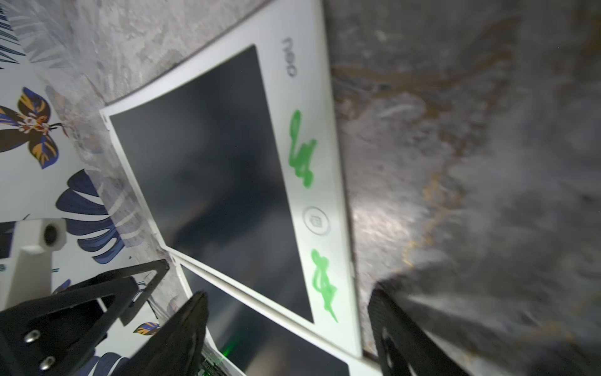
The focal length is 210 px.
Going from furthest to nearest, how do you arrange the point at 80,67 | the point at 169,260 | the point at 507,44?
the point at 169,260
the point at 80,67
the point at 507,44

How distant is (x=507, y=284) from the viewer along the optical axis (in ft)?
0.205

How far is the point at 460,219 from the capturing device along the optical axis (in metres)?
0.064

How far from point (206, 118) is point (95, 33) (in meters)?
0.129

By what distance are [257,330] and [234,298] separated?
3.1 centimetres

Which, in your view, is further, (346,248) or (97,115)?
(97,115)

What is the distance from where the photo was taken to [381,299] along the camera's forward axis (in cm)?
8.3

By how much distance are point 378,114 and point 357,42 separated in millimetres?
20

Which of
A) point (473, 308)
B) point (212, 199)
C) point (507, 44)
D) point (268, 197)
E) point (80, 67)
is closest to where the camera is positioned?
point (507, 44)

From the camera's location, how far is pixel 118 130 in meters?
0.195

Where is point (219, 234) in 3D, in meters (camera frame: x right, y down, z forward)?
(-0.054, 0.032, 0.151)

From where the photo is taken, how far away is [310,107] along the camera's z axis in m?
0.076

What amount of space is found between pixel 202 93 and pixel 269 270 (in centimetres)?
10.1

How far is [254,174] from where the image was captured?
0.106 m

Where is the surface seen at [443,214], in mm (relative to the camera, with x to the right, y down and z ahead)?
(47, 8, 66)

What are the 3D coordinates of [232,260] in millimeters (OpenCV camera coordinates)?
(-45, 51, 154)

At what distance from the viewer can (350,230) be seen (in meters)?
0.089

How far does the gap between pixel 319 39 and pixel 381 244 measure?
0.234 ft

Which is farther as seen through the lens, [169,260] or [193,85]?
[169,260]

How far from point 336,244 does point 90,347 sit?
8.54 inches

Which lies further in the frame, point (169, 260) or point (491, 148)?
point (169, 260)

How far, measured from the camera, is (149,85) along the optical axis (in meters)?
0.135

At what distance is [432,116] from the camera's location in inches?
2.30
